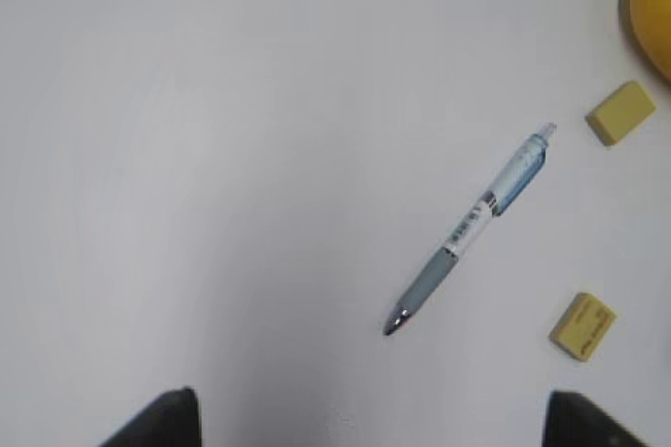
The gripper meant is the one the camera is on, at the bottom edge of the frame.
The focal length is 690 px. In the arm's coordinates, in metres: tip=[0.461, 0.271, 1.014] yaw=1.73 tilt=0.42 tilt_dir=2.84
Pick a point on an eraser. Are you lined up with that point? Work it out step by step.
Eraser: pixel (585, 322)
Where the gripper would land: (268, 320)
Gap right in the picture ≈ 0.171 m
Gap up in the picture ≈ -0.001 m
Picture right, in the arm's axes = (cos(yaw), sin(yaw)) = (cos(1.73), sin(1.73)) = (-0.159, 0.987)
Picture up, in the arm's axes = (-sin(yaw), cos(yaw)) = (-0.987, -0.159)
Move = gap right * picture right + gap up * picture up = 0.171 * (-0.159, 0.987) + (-0.001) * (-0.987, -0.159) = (-0.026, 0.169) m
New position = tip + move = (0.461, 0.271) + (-0.026, 0.169) = (0.435, 0.440) m
Length of the move = sqrt((-0.026)^2 + 0.169^2) = 0.171 m
Lined up (within 0.02 m)? 0.171 >= 0.02, so no
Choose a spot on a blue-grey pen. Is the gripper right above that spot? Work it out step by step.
Blue-grey pen: pixel (526, 164)
Where the gripper would land: (268, 320)
Gap right in the picture ≈ 0.137 m
Gap up in the picture ≈ 0.084 m
Picture right, in the arm's axes = (cos(yaw), sin(yaw)) = (cos(1.73), sin(1.73)) = (-0.159, 0.987)
Picture up, in the arm's axes = (-sin(yaw), cos(yaw)) = (-0.987, -0.159)
Move = gap right * picture right + gap up * picture up = 0.137 * (-0.159, 0.987) + 0.084 * (-0.987, -0.159) = (-0.105, 0.122) m
New position = tip + move = (0.461, 0.271) + (-0.105, 0.122) = (0.356, 0.393) m
Length of the move = sqrt((-0.105)^2 + 0.122^2) = 0.161 m
Lined up (within 0.02 m)? 0.161 >= 0.02, so no
